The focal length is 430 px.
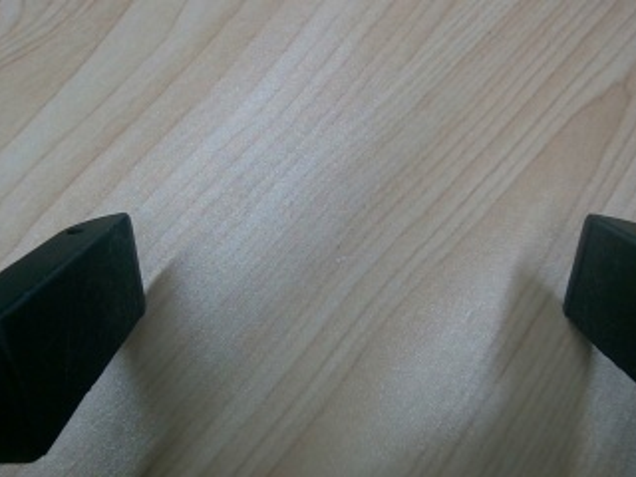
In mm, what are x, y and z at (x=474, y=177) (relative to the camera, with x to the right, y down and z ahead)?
(39, -15, 107)

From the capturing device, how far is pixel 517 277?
98mm

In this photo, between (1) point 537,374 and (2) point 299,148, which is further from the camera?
(2) point 299,148

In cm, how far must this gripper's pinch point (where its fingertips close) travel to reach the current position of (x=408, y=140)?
3.0

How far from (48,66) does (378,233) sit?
0.104 metres

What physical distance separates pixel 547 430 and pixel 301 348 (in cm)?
5.3

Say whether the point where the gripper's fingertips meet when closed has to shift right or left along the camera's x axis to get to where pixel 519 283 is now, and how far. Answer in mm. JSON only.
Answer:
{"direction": "right", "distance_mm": 34}

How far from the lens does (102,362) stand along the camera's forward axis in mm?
71

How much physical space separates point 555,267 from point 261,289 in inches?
2.67

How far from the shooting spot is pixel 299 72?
0.395 ft

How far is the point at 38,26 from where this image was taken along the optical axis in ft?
0.419

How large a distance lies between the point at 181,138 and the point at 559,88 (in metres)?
0.104

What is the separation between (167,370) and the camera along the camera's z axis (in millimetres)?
90

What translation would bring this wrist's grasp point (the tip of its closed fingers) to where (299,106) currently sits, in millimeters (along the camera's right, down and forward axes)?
(-17, -38, 5)

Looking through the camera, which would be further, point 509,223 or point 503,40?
point 503,40

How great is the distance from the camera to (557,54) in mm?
123

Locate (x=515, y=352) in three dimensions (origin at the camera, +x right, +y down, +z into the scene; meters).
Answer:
(0.042, 0.024, 0.091)

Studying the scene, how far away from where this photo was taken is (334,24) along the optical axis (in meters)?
0.127

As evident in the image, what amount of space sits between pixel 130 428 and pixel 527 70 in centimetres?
13.4

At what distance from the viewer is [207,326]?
9.4cm

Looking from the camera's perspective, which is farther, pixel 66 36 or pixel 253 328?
pixel 66 36

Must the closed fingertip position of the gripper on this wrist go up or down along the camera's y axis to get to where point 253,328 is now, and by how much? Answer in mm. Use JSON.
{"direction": "down", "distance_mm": 18}

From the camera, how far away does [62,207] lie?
0.105 m

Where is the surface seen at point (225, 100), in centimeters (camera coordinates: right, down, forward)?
(-2.5, -3.7, 11.7)

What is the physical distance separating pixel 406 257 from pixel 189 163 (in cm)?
5.8
